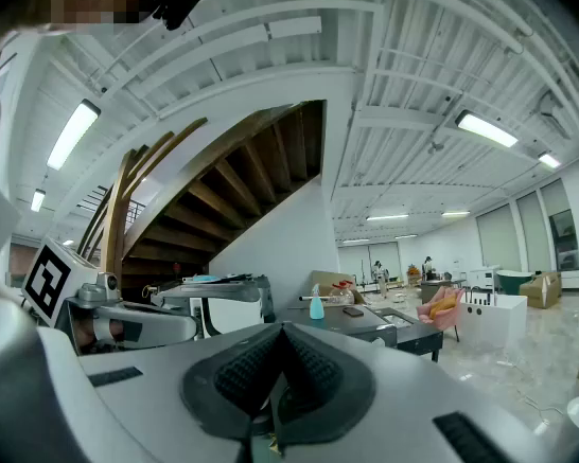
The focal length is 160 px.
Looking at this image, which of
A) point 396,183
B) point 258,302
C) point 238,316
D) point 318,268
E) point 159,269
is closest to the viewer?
point 238,316

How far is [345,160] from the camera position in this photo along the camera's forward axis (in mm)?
1865

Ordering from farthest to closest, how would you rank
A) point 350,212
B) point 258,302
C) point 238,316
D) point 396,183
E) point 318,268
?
point 350,212, point 396,183, point 318,268, point 258,302, point 238,316

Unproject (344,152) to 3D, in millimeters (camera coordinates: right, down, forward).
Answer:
(637, -938, 1717)

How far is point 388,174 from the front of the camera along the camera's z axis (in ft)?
8.57

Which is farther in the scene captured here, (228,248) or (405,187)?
(405,187)

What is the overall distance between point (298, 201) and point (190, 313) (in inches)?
78.68

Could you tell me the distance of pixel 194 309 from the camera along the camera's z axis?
0.78 meters

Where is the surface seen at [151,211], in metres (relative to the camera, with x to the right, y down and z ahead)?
(-1.128, -0.182, 1.049)

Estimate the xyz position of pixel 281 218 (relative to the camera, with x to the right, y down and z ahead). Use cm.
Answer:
(-11.7, -18.9, 232.6)

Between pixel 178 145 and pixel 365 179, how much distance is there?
2.96 metres

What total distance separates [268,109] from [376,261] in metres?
6.10

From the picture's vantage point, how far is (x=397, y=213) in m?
4.22

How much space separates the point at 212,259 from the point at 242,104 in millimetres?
2013

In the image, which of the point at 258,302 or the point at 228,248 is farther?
the point at 228,248

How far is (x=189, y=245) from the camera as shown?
1626 millimetres

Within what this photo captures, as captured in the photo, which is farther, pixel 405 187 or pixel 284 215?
pixel 405 187

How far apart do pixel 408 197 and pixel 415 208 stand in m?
0.93

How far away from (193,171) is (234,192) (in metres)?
0.54

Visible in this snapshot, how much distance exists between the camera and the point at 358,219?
4.45 metres

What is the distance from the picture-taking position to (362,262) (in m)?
5.67

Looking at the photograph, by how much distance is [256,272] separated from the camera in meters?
2.17

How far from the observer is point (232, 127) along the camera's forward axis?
111.7 centimetres
